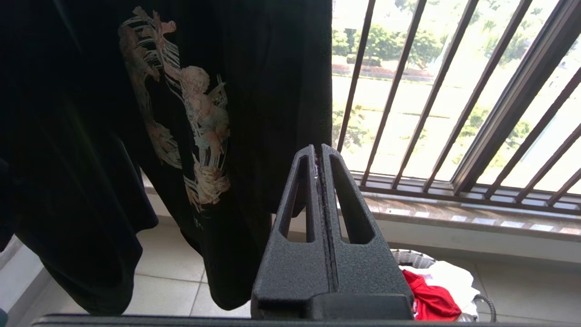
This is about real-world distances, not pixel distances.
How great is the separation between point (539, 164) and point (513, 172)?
0.087 meters

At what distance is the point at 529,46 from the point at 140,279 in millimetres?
1598

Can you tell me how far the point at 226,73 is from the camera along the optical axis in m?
0.150

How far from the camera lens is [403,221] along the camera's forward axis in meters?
1.218

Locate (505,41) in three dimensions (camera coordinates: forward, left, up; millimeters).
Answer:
(818, -608, 353)

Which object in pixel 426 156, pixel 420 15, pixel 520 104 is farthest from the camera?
pixel 426 156

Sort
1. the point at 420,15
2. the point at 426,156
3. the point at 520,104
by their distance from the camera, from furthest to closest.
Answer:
the point at 426,156 > the point at 520,104 > the point at 420,15

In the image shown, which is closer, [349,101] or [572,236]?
[349,101]

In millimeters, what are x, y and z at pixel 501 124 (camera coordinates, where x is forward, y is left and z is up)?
(1000, -729, 146)

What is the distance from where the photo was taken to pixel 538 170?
112.5 centimetres

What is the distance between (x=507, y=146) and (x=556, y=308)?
29.51 inches

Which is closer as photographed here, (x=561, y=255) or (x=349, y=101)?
(x=349, y=101)

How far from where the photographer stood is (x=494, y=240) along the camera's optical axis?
1250 millimetres

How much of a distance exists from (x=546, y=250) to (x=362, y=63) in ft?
3.852

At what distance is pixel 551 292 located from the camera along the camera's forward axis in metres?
1.276

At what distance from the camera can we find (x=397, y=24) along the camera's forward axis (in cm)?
81.9

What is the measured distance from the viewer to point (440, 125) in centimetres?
104.4

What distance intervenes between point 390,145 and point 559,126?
1.836ft

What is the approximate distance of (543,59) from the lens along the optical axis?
84.7 centimetres

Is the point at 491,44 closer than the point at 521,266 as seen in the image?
Yes

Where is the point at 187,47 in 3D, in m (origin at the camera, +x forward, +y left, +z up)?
(0.141, 0.049, 0.057)

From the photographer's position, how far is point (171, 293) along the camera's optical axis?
120.3cm

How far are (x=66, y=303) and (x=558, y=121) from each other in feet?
6.309
